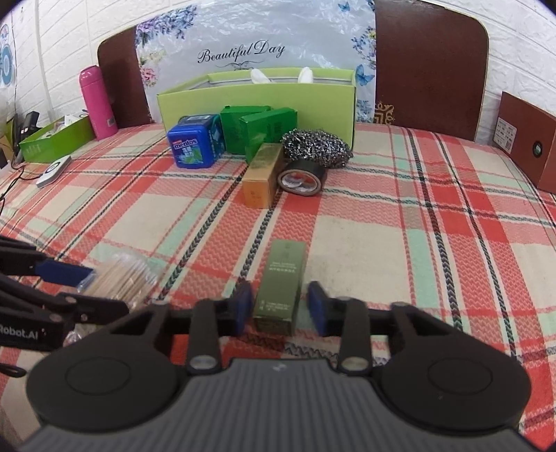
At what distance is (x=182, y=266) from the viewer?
189mm

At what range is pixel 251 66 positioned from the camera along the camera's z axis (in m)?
0.405

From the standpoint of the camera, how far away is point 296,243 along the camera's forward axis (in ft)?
0.570

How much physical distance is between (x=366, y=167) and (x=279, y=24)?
29.7cm

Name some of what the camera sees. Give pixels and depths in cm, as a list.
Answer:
- tape roll [300, 178]: 24.4 cm
- light-green open box [330, 104]: 27.1 cm
- gold carton [262, 175]: 22.6 cm
- slim olive-green cardboard box [281, 288]: 14.5 cm
- red plaid tablecloth [400, 243]: 19.7 cm
- steel scourer [316, 144]: 26.0 cm

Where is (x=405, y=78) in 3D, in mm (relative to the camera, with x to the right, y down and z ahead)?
(213, -251, 346)

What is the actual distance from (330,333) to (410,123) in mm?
434

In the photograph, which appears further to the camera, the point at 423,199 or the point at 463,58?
the point at 463,58

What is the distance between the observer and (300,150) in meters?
0.265

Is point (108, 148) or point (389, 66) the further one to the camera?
point (108, 148)

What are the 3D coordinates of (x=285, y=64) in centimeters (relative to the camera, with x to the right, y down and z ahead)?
(1.1, -28.3, 38.8)

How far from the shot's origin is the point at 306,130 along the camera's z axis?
30.0 centimetres

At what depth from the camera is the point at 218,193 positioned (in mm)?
261

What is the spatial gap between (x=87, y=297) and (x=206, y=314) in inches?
3.66

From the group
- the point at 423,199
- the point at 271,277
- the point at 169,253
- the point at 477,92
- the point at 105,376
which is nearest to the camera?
the point at 105,376

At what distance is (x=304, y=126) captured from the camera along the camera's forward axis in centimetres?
29.8

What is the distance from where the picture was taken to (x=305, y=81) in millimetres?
341

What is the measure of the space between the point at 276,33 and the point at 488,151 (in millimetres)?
413
